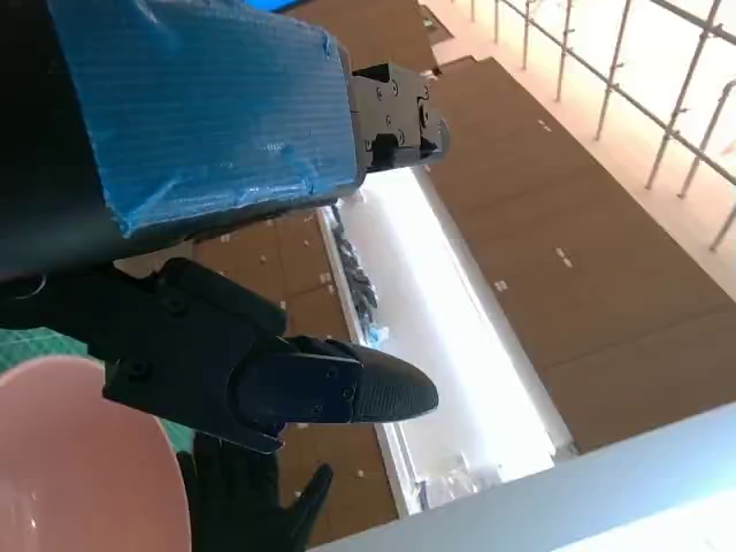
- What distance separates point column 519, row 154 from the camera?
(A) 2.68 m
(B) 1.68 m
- (A)
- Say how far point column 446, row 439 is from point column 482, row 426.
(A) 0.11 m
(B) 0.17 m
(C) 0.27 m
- (B)
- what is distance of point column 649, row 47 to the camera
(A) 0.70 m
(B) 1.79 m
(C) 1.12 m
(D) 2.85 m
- (D)
